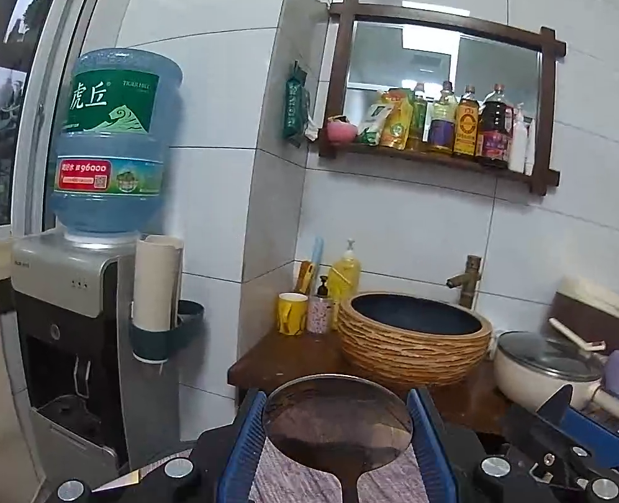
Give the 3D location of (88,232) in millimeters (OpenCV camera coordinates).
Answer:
(-458, -51, 695)

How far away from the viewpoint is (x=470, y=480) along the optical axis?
6.6cm

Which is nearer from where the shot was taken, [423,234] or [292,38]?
[292,38]

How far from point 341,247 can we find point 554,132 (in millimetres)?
794

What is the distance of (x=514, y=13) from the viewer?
0.967 m

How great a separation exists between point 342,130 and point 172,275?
64.9cm

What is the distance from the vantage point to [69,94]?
631mm

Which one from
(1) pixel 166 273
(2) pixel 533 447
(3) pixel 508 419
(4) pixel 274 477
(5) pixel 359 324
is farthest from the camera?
(5) pixel 359 324

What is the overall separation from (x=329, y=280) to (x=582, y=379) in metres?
0.742

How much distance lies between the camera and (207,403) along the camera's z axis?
0.905 m

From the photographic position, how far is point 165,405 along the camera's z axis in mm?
853

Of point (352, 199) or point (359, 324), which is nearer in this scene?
point (359, 324)

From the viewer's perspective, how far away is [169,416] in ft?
2.862

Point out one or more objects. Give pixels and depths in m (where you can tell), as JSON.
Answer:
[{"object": "wooden-handled ladle spoon", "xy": [339, 428], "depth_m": 0.102}, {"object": "water dispenser", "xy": [88, 316]}]

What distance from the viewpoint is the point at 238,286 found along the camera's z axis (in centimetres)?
84.7

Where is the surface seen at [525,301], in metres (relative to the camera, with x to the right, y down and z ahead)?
(0.680, 0.144, 1.056)

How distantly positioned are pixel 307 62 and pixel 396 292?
74.3 cm

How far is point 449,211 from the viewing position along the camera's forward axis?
1.096m
